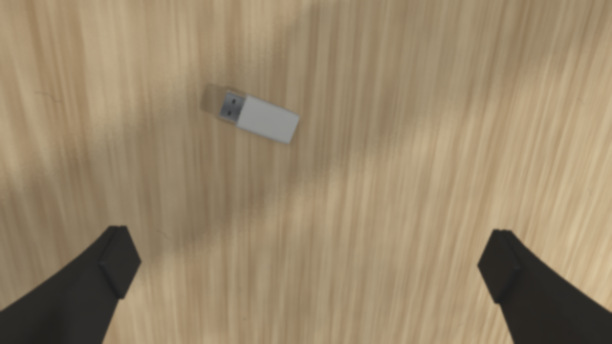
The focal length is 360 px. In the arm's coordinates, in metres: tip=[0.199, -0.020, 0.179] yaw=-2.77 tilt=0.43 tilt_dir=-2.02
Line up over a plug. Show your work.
Plug: pixel (258, 117)
Going straight down, the gripper lands at: (246, 142)
Error right in the picture ≈ 0.007 m
Error up in the picture ≈ 0.018 m
Picture right, in the arm's axes = (cos(yaw), sin(yaw)) = (cos(-2.77), sin(-2.77)) = (-0.932, -0.363)
Picture up, in the arm's axes = (-sin(yaw), cos(yaw)) = (0.363, -0.932)
Move = error right × picture right + error up × picture up = 0.007 × (-0.932, -0.363) + 0.018 × (0.363, -0.932) = (0.000, -0.019) m
Target = tip + move = (0.199, -0.020) + (0.000, -0.019) = (0.199, -0.039) m
Distance to move = √(0.000² + (-0.019)²) = 0.019 m
Lined up before moving (within 0.02 m)? 0.019 < 0.02, so yes
